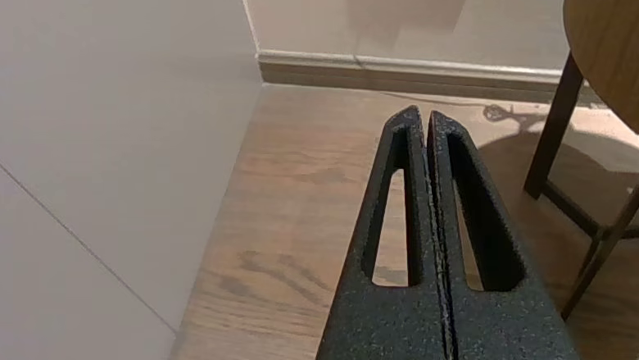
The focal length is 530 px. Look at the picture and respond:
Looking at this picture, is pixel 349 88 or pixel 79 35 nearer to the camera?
pixel 79 35

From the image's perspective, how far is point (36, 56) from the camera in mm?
559

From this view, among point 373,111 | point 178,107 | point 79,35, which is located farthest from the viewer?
point 373,111

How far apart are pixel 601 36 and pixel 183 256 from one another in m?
0.746

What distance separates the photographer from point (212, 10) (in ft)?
3.017

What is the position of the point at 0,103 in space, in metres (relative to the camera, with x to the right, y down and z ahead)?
(-0.295, -0.072, 0.526)

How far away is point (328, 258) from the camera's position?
973 mm

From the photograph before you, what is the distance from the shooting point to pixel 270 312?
36.75 inches

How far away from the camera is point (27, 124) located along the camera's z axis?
56.5 centimetres

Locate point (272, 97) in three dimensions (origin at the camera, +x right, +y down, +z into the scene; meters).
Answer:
(-0.105, -0.190, 1.229)

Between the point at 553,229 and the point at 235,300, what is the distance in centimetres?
58.5

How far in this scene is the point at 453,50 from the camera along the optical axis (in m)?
1.044

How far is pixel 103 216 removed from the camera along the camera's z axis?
2.360 feet

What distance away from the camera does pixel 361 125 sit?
3.765 ft

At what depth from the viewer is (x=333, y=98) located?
1207 millimetres

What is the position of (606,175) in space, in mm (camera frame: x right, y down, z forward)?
(575, -7, 1011)

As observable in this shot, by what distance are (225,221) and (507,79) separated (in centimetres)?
63.5

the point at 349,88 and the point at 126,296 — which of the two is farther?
the point at 349,88

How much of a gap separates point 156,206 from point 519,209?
63.6 cm

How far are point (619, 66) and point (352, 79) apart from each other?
0.790 meters

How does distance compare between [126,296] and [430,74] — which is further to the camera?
[430,74]

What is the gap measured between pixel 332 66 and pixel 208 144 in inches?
13.06

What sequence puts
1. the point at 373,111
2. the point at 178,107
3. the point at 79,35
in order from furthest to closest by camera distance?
the point at 373,111 > the point at 178,107 > the point at 79,35
